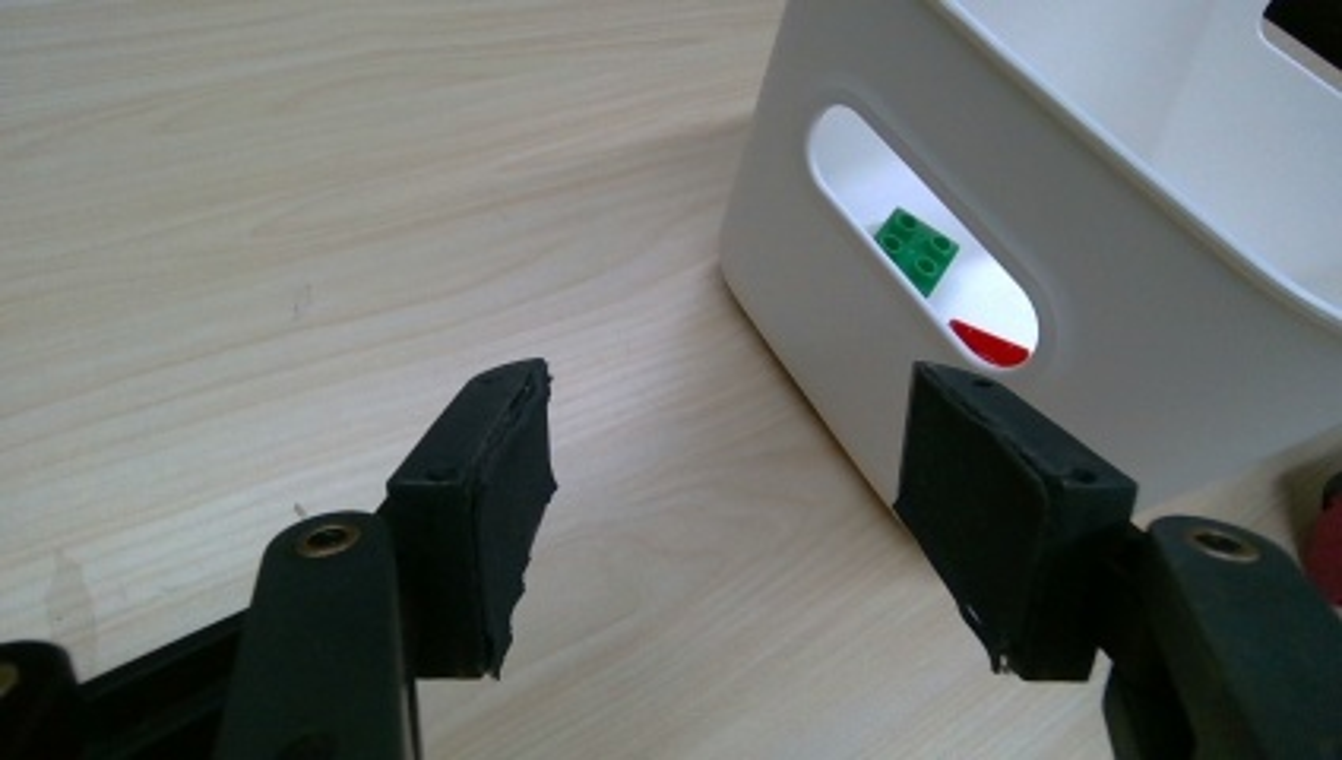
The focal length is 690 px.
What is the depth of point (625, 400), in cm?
25.0
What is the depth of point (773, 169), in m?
0.217
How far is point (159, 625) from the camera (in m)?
0.187
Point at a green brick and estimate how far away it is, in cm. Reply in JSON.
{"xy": [919, 248], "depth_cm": 29.0}
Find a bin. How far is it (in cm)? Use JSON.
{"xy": [1141, 318], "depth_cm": 13.3}
